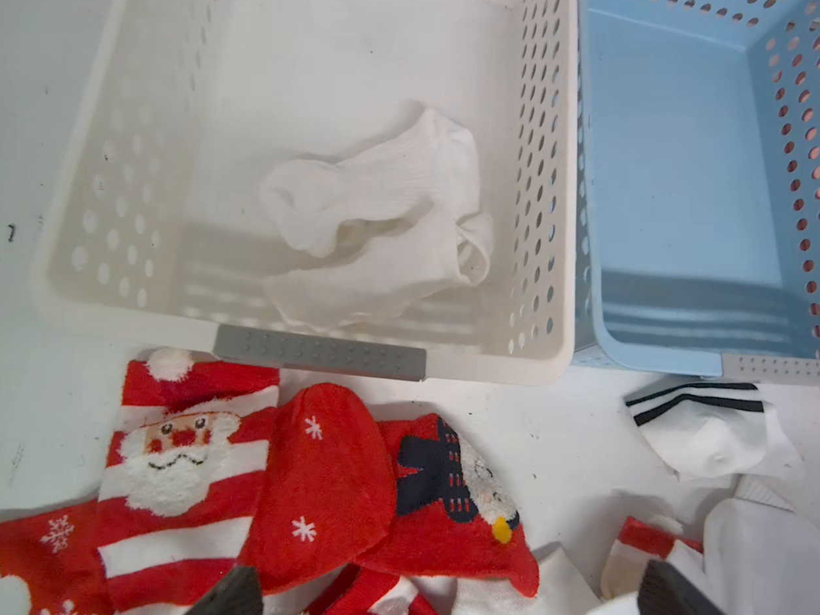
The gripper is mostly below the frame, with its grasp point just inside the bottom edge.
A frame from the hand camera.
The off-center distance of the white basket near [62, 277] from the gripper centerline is 5.7 in to the left.
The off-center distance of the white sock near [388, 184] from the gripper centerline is 1.4 in to the left.
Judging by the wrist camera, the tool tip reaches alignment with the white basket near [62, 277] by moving up.
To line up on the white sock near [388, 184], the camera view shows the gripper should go up.
